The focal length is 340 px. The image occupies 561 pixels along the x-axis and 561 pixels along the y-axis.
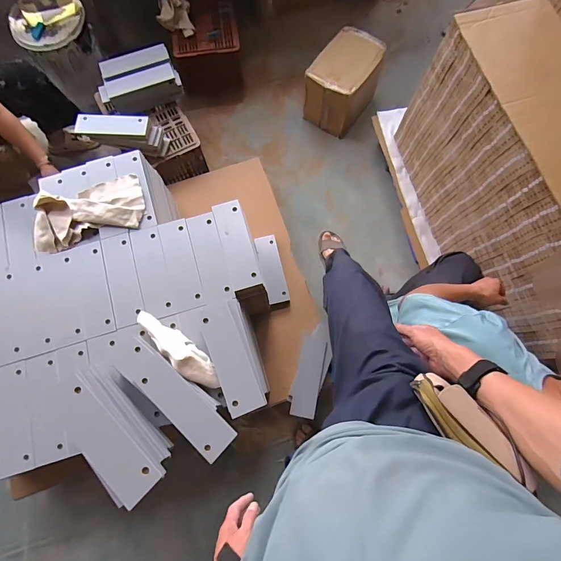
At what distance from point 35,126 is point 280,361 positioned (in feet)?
4.74

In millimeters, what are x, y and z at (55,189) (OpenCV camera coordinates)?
(-670, -272, 1020)

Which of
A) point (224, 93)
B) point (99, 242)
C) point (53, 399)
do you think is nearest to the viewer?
point (53, 399)

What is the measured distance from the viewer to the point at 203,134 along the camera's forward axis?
5.400ft

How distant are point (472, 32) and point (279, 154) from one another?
35.10 inches

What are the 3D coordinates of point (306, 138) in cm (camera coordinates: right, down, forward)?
(12.2, -67.0, 161.6)

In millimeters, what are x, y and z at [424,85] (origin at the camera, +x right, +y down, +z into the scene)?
(477, -646, 1132)

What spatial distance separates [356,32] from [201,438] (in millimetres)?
1560

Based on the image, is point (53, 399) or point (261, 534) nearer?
point (261, 534)

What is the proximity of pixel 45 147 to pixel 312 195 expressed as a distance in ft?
3.97

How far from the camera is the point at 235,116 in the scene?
161.7 cm

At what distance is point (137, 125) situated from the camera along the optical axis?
1.24 meters

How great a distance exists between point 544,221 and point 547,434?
26.95 inches

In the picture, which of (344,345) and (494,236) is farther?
(494,236)

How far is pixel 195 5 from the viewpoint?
1.45 metres

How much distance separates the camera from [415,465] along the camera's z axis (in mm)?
321

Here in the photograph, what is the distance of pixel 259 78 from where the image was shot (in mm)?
1668

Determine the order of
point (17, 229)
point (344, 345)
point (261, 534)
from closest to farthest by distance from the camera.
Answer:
1. point (261, 534)
2. point (344, 345)
3. point (17, 229)

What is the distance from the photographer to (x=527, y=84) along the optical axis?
100.8 cm

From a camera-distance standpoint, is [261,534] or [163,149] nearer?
[261,534]

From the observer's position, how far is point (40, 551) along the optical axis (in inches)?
46.81

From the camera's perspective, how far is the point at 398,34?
171.6 cm

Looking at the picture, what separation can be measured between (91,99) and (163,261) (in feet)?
3.47
